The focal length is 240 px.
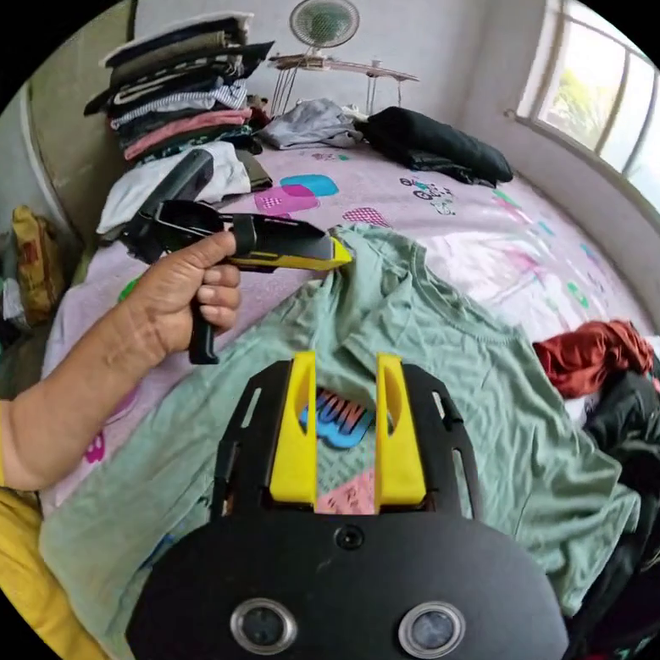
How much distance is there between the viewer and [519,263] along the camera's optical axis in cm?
63.2

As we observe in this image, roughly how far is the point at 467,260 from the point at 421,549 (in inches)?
27.17

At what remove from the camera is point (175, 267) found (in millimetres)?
164

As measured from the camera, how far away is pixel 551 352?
0.397 metres

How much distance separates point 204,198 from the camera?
59.1 centimetres

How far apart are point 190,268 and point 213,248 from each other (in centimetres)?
2.4

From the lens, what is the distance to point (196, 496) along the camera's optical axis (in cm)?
23.4

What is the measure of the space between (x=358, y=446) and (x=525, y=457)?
0.966 ft

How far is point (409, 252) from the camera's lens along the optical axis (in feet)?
1.689

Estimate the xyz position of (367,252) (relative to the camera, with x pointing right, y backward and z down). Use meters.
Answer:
(0.076, -0.478, -0.162)

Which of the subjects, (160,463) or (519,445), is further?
(519,445)

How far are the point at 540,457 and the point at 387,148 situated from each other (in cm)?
137.5

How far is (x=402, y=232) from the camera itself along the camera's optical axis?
0.602m

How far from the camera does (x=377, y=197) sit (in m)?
0.723

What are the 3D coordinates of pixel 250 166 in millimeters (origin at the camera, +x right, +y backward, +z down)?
(-281, -709, -576)

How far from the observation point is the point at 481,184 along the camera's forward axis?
3.478ft

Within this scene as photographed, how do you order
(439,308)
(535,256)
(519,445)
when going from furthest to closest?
(535,256), (439,308), (519,445)

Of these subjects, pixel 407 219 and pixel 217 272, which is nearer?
pixel 217 272

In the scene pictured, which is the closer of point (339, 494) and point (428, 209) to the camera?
point (339, 494)

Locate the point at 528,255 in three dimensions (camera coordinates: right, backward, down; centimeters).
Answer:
(73.1, -68.3, -29.9)

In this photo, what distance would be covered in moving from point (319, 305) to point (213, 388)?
21.4 cm

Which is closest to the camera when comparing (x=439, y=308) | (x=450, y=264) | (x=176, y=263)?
(x=176, y=263)

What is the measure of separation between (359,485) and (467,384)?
254mm
